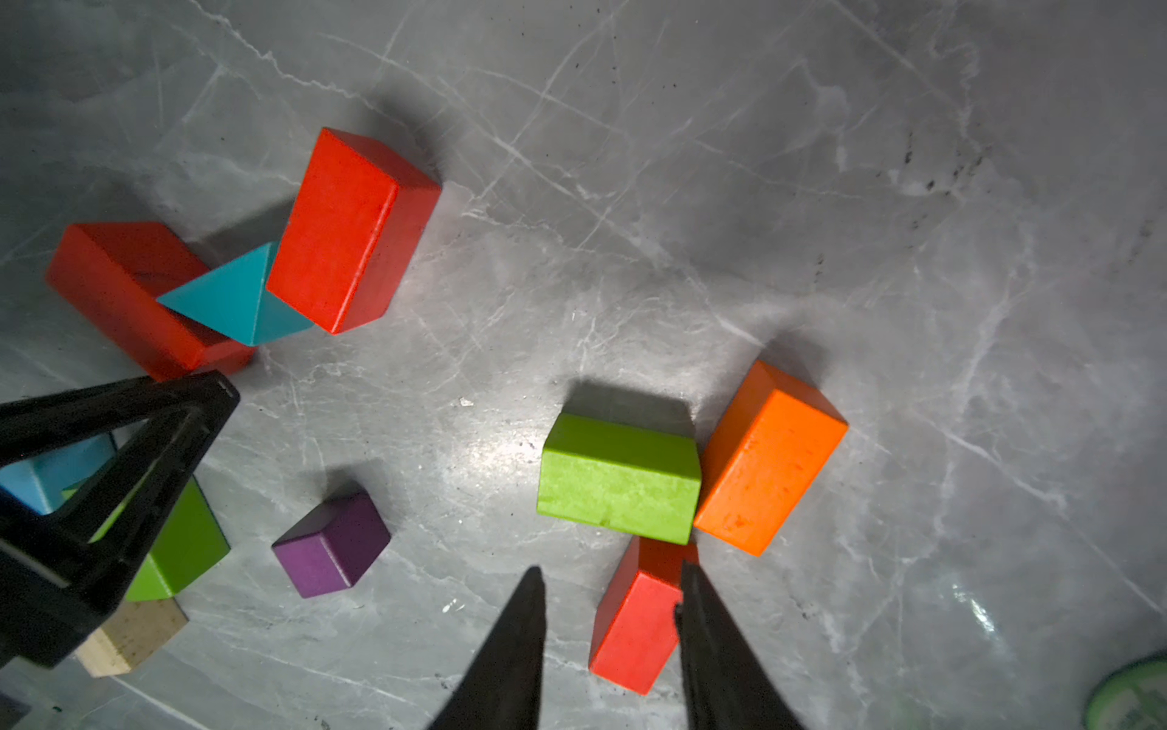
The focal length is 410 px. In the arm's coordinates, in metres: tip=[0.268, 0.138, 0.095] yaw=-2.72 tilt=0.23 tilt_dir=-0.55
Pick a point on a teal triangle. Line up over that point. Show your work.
Teal triangle: at (225, 300)
Going straight down, the gripper lands at: (618, 448)
Error right in the picture ~ -0.147 m
Error up in the picture ~ 0.052 m
Picture right, in the arm's axes = (cos(yaw), sin(yaw)) = (cos(-2.72), sin(-2.72)) = (-0.912, -0.409)
Picture up, in the arm's axes = (-sin(yaw), cos(yaw)) = (0.409, -0.912)
Move = error right * picture right + error up * picture up = -0.147 * (-0.912, -0.409) + 0.052 * (0.409, -0.912) = (0.155, 0.013) m
Goal = tip + move = (0.268, 0.138) + (0.155, 0.013) = (0.423, 0.151) m
Distance to move = sqrt(0.155**2 + 0.013**2) = 0.156 m
Lined up before the move (within 0.02 m)? 0.156 >= 0.02, so no
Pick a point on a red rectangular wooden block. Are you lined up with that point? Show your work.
Red rectangular wooden block: at (366, 199)
Going straight down, the gripper lands at: (618, 448)
Error right in the picture ~ -0.085 m
Error up in the picture ~ 0.084 m
Picture right, in the arm's axes = (cos(yaw), sin(yaw)) = (cos(-2.72), sin(-2.72)) = (-0.912, -0.409)
Picture up, in the arm's axes = (-sin(yaw), cos(yaw)) = (0.409, -0.912)
Move = error right * picture right + error up * picture up = -0.085 * (-0.912, -0.409) + 0.084 * (0.409, -0.912) = (0.112, -0.042) m
Goal = tip + move = (0.268, 0.138) + (0.112, -0.042) = (0.380, 0.096) m
Distance to move = sqrt(0.112**2 + (-0.042)**2) = 0.120 m
Lined up (within 0.02 m)? 0.120 >= 0.02, so no
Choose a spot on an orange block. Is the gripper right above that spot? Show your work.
Orange block: at (780, 432)
Going straight down, the gripper lands at: (618, 448)
Error right in the picture ~ 0.056 m
Error up in the picture ~ 0.013 m
Picture right, in the arm's axes = (cos(yaw), sin(yaw)) = (cos(-2.72), sin(-2.72)) = (-0.912, -0.409)
Picture up, in the arm's axes = (-sin(yaw), cos(yaw)) = (0.409, -0.912)
Move = error right * picture right + error up * picture up = 0.056 * (-0.912, -0.409) + 0.013 * (0.409, -0.912) = (-0.046, -0.035) m
Goal = tip + move = (0.268, 0.138) + (-0.046, -0.035) = (0.222, 0.103) m
Distance to move = sqrt((-0.046)**2 + (-0.035)**2) = 0.058 m
Lined up (within 0.02 m)? 0.058 >= 0.02, so no
